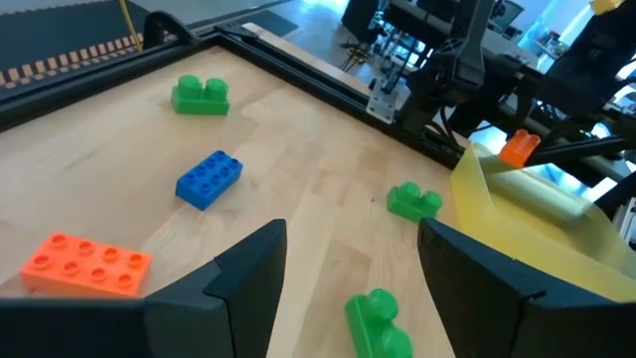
How wide should I open the fingers to get around the green block at (197, 99) (cm)?
3.6 centimetres
please estimate depth for the blue block at (209, 179)
Answer in cm.
30.2 centimetres
What width must the gripper clear to close on the blue block at (209, 179) (cm)?
3.5 centimetres
longest dimension the blue block at (209, 179)
Answer in cm.
6.3 centimetres
What's the biggest dimension of the green block at (197, 99) (cm)?
6.1 centimetres
Of the two, the orange block at (78, 268) and the green block at (197, 99), which one is farther back?
The green block
